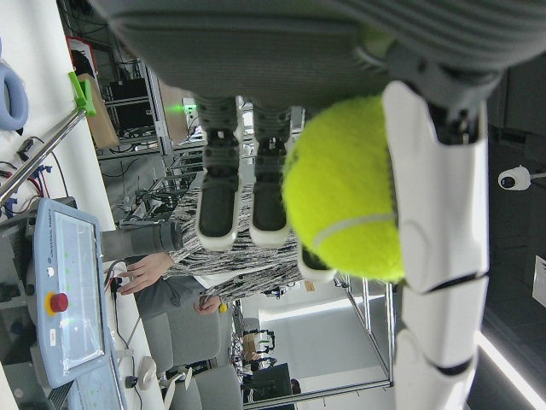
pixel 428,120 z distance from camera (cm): 7.0
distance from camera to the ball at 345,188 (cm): 10.0
